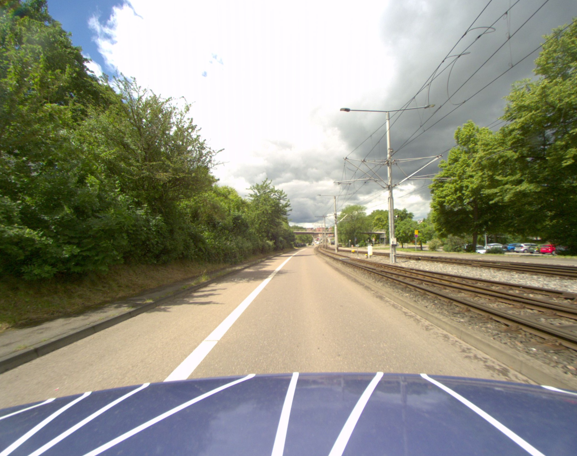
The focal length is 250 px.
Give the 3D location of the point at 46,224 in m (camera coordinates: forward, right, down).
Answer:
(6.47, -6.06, -0.06)

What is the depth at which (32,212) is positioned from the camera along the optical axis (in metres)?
6.72

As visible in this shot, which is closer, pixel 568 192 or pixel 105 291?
pixel 105 291

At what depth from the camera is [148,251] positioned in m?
10.6

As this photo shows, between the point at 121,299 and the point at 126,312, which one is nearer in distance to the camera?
the point at 126,312

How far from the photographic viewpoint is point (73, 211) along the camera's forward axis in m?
6.52

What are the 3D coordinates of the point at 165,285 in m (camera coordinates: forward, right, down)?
(10.16, -5.00, 2.36)

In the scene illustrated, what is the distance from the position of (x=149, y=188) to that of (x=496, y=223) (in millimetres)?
30344

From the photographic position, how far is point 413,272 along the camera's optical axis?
12.0 metres

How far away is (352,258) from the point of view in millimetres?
24343

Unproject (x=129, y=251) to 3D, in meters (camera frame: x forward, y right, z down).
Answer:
(9.45, -5.93, 0.93)

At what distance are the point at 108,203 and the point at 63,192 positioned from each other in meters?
2.15

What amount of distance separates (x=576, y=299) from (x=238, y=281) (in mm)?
11496

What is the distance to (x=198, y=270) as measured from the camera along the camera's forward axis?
14314mm

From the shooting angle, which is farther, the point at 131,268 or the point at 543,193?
the point at 543,193

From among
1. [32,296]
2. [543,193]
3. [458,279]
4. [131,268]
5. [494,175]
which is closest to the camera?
[32,296]

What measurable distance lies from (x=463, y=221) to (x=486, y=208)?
2.92 meters

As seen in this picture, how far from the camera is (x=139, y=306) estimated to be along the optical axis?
6731 mm

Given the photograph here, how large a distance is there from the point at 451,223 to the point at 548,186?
40.8 ft

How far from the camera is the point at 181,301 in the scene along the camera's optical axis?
791 centimetres

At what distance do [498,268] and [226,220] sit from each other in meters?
17.0

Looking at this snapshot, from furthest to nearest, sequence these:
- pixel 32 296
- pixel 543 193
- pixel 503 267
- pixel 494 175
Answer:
1. pixel 494 175
2. pixel 543 193
3. pixel 503 267
4. pixel 32 296

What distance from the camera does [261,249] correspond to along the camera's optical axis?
36011mm
